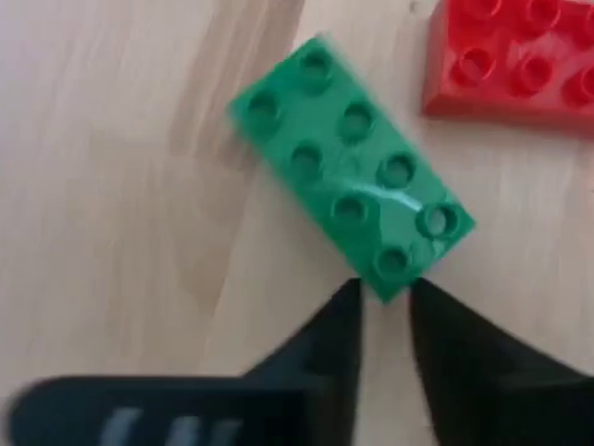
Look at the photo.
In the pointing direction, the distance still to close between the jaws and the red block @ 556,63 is 20 millimetres.
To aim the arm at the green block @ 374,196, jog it 3 millimetres to the left and 27 millimetres up.
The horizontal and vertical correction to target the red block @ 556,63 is 46 millimetres to the right and 59 millimetres up.
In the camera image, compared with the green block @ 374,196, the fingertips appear lower.
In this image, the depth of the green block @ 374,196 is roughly 101 millimetres.
